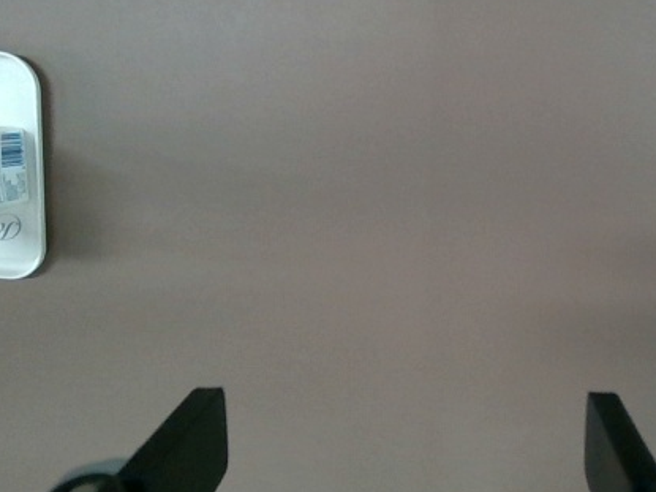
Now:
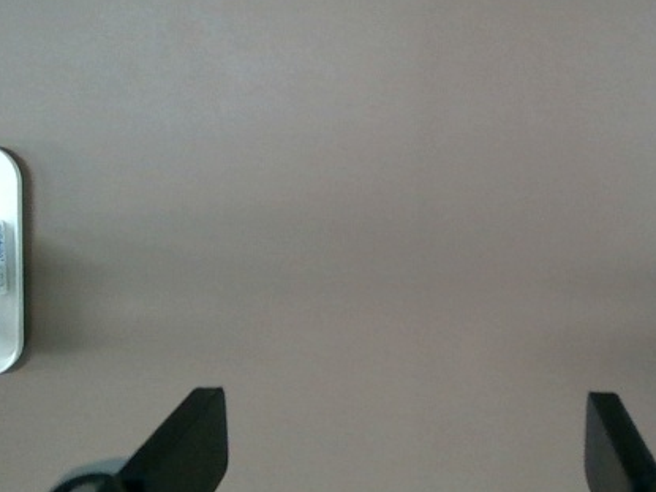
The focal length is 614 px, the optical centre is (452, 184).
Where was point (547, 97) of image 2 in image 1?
[562, 16]
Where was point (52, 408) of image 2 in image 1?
[74, 312]
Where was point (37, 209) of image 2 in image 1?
[55, 118]
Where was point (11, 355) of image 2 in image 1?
[34, 261]
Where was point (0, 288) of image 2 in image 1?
[22, 195]
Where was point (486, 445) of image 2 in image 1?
[491, 355]
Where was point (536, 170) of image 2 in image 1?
[548, 89]
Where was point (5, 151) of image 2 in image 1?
[23, 59]
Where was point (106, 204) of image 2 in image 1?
[124, 115]
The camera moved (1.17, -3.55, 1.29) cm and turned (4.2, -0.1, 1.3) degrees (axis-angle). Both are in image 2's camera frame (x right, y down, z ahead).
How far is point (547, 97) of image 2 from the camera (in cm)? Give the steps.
Match in image 1: (562, 16)
Lens distortion: small
Corrected for the turn = (562, 16) rotated by (-4.2, 0.1, -1.3) degrees = (558, 61)
Disparity in y = 61 - 97 = -36 px
Pixels from centre = 61 - 184 = -123 px
Depth = (focal length * move down - pixels from centre * move ahead) / disparity = (614 * (-3.55) - (-123) * 1.29) / (-36) = (-2179.7 - (-158.67)) / (-36) = -2021.03 / (-36) = 56.1 cm
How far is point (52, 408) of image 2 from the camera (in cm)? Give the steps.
Match in image 1: (74, 312)
Lens distortion: small
Corrected for the turn = (74, 312) rotated by (-4.2, 0.1, -1.3) degrees = (72, 368)
Disparity in y = 368 - 408 = -40 px
Pixels from centre = 368 - 184 = 184 px
Depth = (focal length * move down - pixels from centre * move ahead) / disparity = (614 * (-3.55) - 184 * 1.29) / (-40) = (-2179.7 - 237.36) / (-40) = -2417.06 / (-40) = 60.4 cm
